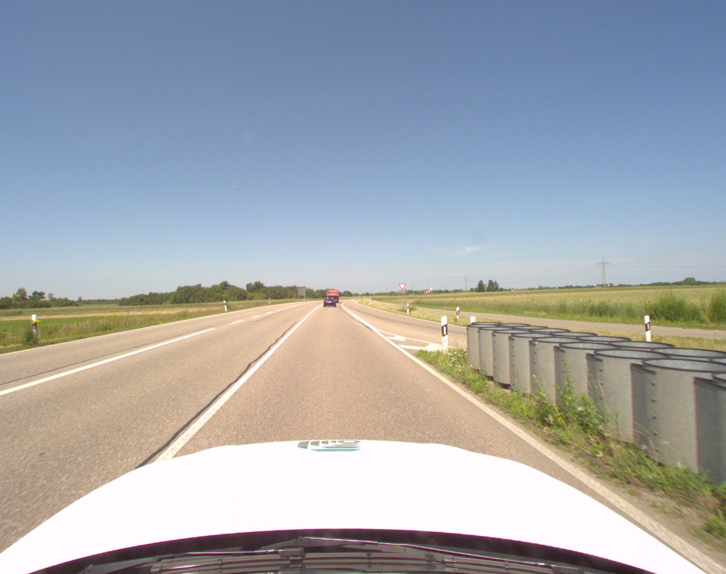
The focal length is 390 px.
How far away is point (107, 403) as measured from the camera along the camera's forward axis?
5.27 metres

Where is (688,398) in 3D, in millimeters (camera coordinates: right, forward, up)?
(2543, 3337, -873)

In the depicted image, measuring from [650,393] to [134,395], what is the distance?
21.2 feet

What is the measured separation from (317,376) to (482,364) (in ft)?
9.76

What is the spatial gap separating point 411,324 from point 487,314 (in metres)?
11.3

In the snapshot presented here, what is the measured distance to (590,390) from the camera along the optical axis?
4.33m

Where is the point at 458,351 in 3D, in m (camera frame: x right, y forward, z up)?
(1.97, 8.47, -1.36)

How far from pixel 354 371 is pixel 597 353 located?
4382 mm

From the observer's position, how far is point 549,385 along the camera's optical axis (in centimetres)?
491

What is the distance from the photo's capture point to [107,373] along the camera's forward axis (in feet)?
23.9

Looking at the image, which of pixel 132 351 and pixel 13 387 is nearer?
pixel 13 387

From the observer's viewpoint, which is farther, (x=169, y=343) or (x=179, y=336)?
(x=179, y=336)

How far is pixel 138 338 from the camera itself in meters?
13.6

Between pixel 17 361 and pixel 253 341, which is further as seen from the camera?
pixel 253 341

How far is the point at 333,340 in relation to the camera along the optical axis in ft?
43.2

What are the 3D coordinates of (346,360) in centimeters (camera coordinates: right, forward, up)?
(-43, 903, -170)

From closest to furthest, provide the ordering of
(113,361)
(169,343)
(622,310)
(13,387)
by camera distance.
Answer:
1. (13,387)
2. (113,361)
3. (169,343)
4. (622,310)

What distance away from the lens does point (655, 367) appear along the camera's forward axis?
3.52m

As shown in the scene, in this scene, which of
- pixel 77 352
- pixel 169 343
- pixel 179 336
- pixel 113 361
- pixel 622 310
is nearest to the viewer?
pixel 113 361

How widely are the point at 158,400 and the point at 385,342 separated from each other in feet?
26.9

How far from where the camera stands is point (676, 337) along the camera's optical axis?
14569 millimetres

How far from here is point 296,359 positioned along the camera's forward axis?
909cm

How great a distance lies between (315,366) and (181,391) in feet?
9.52
